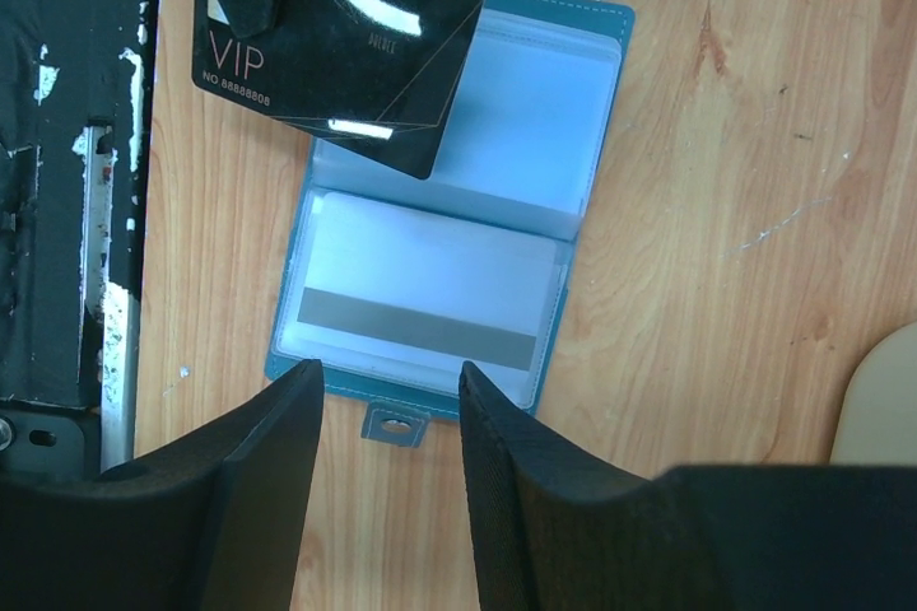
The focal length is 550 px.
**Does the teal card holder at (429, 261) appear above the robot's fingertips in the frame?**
Yes.

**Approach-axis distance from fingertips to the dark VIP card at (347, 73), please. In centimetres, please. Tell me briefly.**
7 centimetres in the pointing direction.

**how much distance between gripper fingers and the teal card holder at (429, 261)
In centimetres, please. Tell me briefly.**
The gap is 6 centimetres.

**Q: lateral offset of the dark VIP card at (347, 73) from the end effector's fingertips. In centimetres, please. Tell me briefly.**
From here, 1 centimetre to the left.

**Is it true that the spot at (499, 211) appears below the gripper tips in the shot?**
No.

